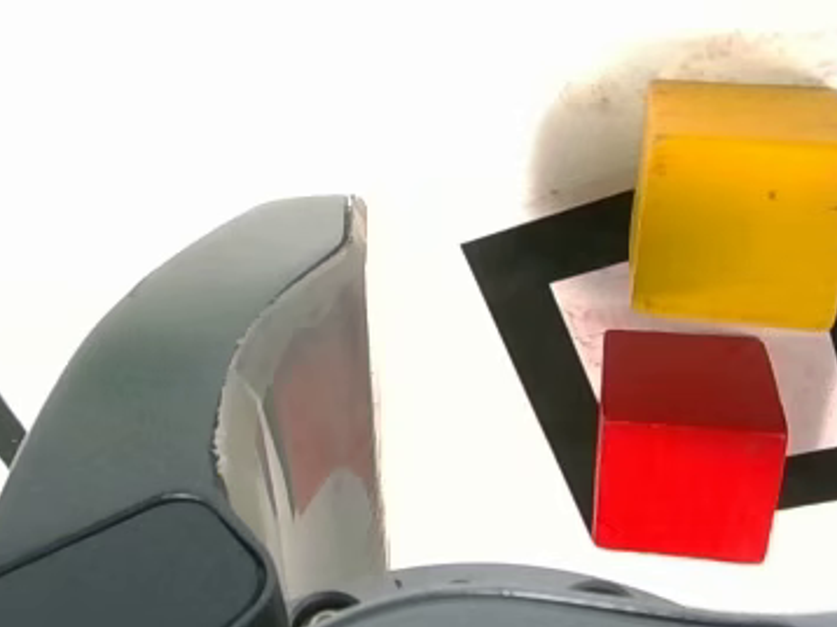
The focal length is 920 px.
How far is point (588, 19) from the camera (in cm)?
20.7
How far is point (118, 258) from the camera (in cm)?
27.2
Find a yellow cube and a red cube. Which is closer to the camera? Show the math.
Yellow cube: at (754, 183), depth ~ 17.7 cm
Red cube: at (690, 452), depth ~ 20.7 cm
Comparison: 17.7 < 20.7
Closer: yellow cube
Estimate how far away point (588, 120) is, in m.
0.218
